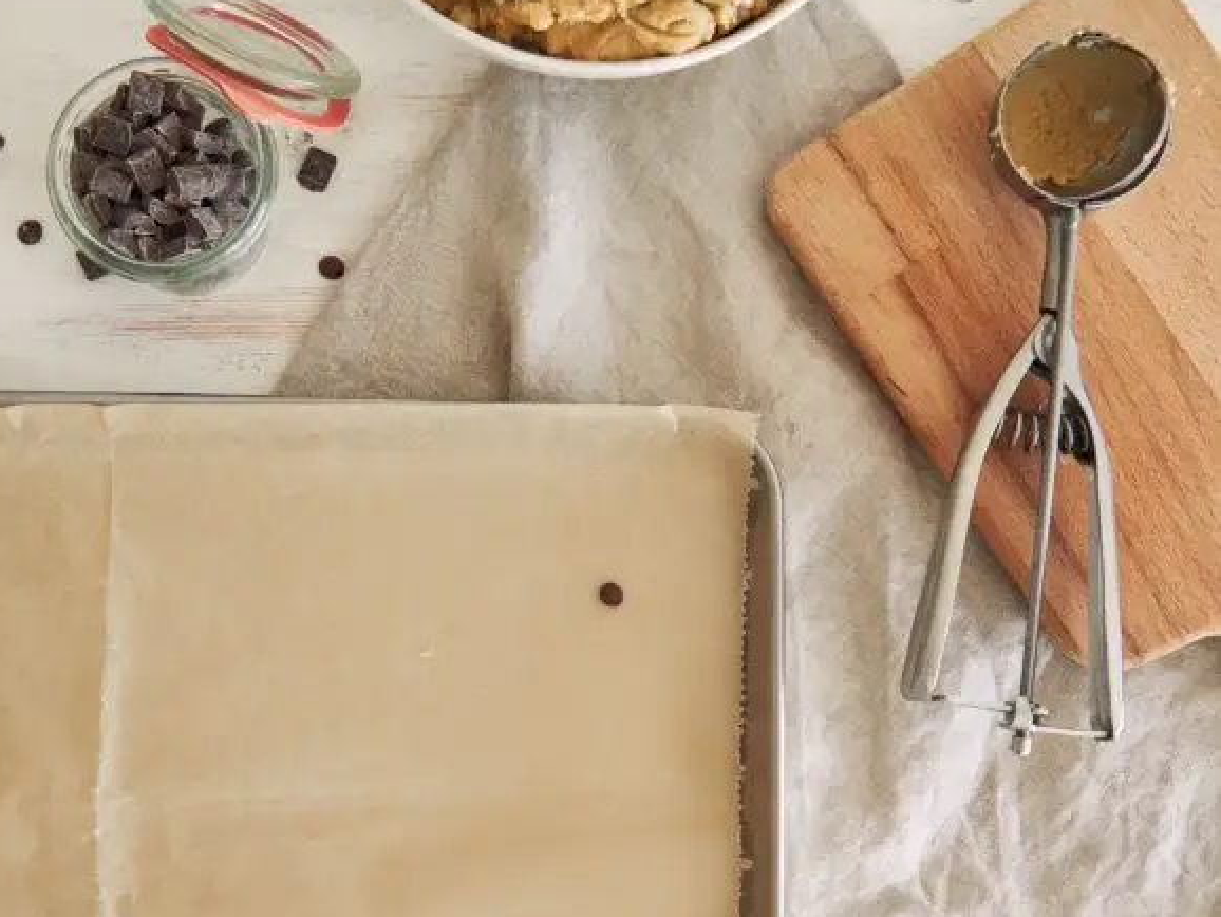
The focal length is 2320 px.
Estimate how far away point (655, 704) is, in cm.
69.4
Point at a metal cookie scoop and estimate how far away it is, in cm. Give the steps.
Location: (1063, 174)
Edge pixels: (1012, 744), (1091, 32)
Apparent size = √((1091 − 1012)² + (744 − 32)²) = 716 px
Actual size ≈ 21.0 cm
Depth = focal length × actual size / apparent size = 2320 × 21.0 / 716 = 68.0 cm
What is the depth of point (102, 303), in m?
0.714
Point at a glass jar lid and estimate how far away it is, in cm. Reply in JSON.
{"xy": [252, 53], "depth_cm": 70.8}
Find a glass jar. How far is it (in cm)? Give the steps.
Location: (229, 85)
Edge pixels: (104, 267), (286, 13)
Apparent size = √((286 − 104)² + (267 − 13)²) = 312 px
Actual size ≈ 9.5 cm
Depth = focal length × actual size / apparent size = 2320 × 9.5 / 312 = 70.6 cm
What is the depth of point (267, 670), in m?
0.693
